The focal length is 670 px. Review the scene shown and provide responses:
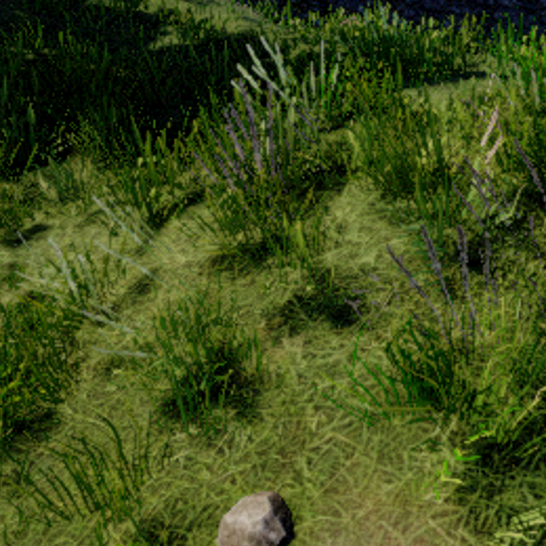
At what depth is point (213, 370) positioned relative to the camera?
4.29 metres

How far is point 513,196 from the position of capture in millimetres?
4510

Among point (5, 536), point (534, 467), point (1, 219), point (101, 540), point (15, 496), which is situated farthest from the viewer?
point (1, 219)

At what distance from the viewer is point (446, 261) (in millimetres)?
4223

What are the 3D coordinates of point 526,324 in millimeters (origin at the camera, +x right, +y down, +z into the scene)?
(1462, 279, 3847)

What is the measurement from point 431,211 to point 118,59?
657 centimetres

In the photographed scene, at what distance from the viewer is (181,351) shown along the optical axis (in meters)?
4.70

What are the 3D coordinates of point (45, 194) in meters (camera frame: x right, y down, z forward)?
(-2.21, -0.85, 7.02)

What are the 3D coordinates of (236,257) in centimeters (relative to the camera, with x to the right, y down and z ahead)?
(-24, -16, 508)

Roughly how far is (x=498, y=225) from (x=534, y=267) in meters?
0.66

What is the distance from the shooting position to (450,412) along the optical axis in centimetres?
367

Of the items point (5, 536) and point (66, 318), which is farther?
point (66, 318)

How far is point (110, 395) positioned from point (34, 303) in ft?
3.53

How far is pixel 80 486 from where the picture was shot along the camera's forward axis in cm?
410

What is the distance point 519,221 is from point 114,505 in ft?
9.48

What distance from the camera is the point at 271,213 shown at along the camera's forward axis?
4893 mm

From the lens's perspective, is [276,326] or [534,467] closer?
[534,467]

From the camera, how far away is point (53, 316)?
504 cm

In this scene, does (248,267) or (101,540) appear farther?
(248,267)

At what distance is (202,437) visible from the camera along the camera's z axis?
419 centimetres

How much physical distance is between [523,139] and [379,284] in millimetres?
1428

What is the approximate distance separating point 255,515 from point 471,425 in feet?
3.79

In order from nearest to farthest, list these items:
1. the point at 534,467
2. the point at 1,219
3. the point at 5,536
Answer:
the point at 534,467, the point at 5,536, the point at 1,219
